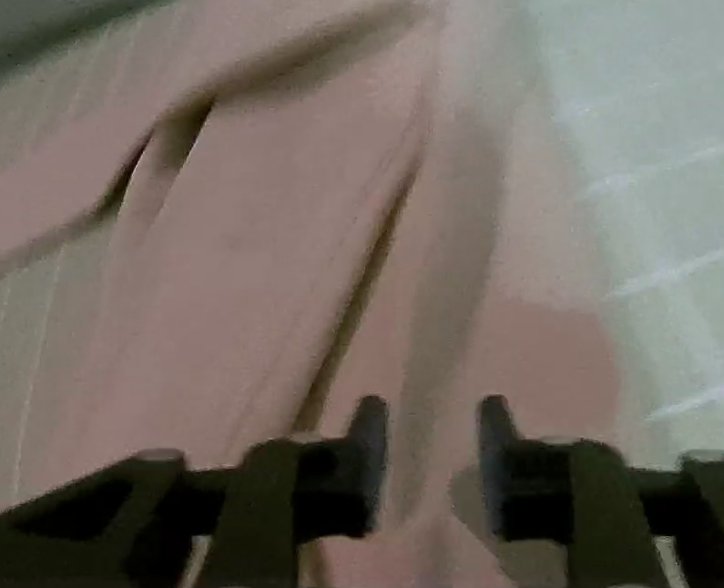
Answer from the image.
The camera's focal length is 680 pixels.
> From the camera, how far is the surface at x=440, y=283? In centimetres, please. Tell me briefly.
The camera is 22.8cm from the surface at x=440, y=283.
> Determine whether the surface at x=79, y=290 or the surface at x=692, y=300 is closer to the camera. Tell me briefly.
The surface at x=692, y=300 is closer to the camera.
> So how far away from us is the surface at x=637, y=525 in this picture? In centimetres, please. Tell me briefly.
Approximately 6.9cm.
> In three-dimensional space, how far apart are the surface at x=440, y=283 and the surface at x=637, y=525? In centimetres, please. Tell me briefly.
~16.3cm
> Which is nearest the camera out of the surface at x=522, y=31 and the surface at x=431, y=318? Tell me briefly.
The surface at x=431, y=318.
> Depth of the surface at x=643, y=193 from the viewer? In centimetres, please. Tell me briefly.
22.2cm, roughly.
